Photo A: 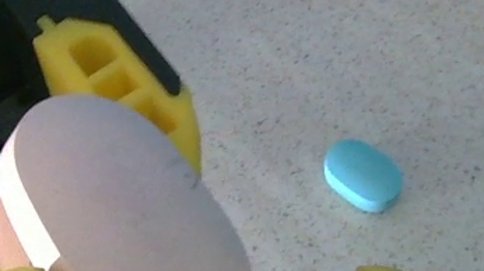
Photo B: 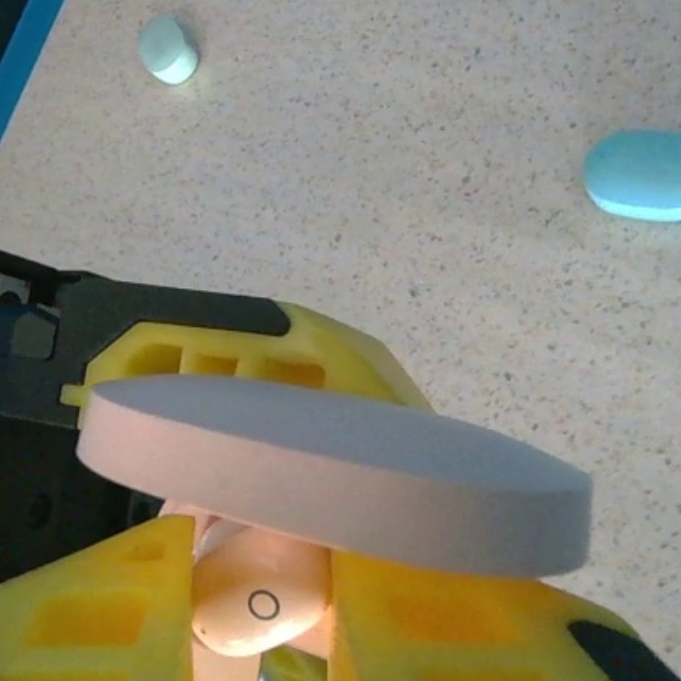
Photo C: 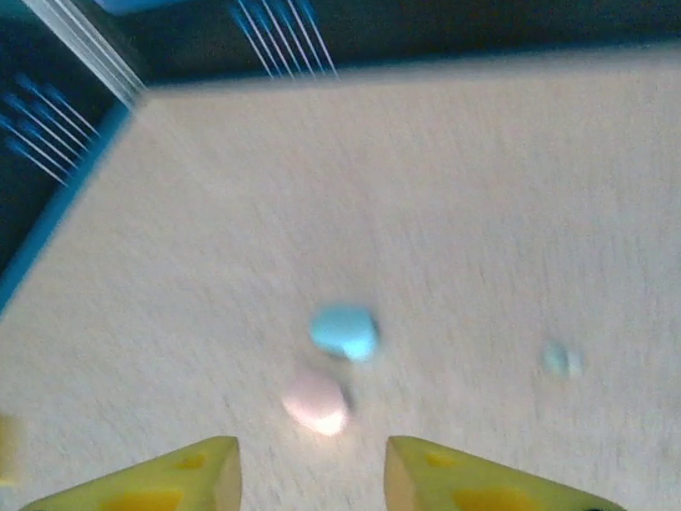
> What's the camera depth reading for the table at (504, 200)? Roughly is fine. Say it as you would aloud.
forty-four centimetres
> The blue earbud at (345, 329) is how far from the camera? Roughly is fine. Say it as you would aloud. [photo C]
forty-one centimetres
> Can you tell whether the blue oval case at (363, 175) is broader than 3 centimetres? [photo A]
yes
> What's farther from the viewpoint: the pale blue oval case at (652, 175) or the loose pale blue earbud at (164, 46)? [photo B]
the loose pale blue earbud
